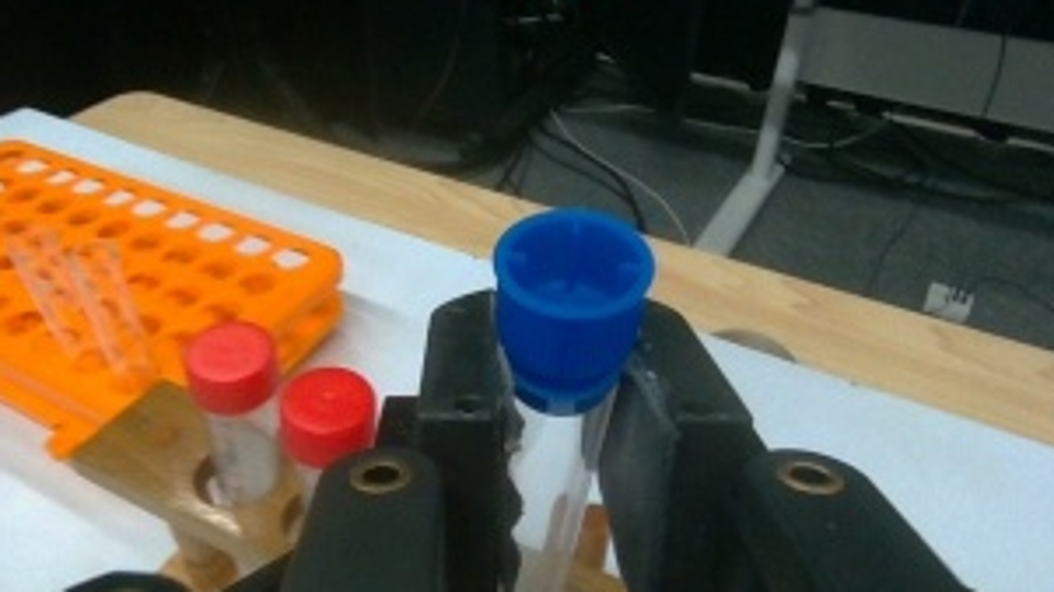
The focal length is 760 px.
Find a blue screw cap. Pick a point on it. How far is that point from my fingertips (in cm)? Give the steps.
Where the fingertips would meet: pixel (535, 362), depth ~ 11.2 cm
Blue screw cap: pixel (576, 267), depth ~ 7.0 cm
Ahead = object depth - fingertip depth = 7.0 - 11.2 = -4.2 cm
Right of the fingertips ~ 0.0 cm
Down from the fingertips ~ -1.1 cm
Total distance = sqrt(ahead**2 + right**2 + down**2) = sqrt((-4.2)**2 + 0.0**2 + (-1.1)**2) = 4.3 cm
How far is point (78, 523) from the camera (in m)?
0.292
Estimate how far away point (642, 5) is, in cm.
176.0
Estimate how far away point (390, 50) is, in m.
1.548
